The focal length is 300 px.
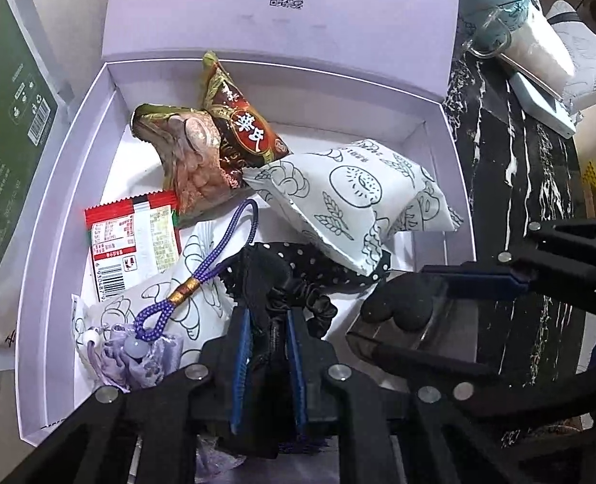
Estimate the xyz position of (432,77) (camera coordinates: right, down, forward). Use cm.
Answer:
(10.1, -11.8, 17.7)

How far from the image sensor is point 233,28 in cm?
15.3

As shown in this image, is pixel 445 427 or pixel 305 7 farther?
pixel 305 7

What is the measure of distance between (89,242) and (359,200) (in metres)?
0.174

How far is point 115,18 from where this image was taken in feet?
0.433

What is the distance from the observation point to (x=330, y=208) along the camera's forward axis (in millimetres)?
145

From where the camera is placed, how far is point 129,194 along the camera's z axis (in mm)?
182

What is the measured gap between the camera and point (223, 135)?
0.510ft

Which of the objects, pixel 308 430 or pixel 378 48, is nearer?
pixel 308 430

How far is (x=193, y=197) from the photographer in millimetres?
166

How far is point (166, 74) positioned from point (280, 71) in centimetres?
8.1

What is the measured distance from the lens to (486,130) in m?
0.296

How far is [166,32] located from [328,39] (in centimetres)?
10.9

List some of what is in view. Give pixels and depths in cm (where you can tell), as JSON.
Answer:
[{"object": "black marble counter", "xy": [520, 193], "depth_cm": 27.7}, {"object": "black scrunchie", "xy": [295, 300]}, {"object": "open lilac box", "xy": [50, 195]}, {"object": "purple cord charm", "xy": [185, 289]}, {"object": "small dark clear box", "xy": [410, 314]}]

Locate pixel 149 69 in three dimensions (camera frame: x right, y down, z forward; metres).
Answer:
(-0.101, -0.122, 0.164)

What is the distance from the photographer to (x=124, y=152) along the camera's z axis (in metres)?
0.190

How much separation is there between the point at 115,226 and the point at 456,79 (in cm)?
42.0
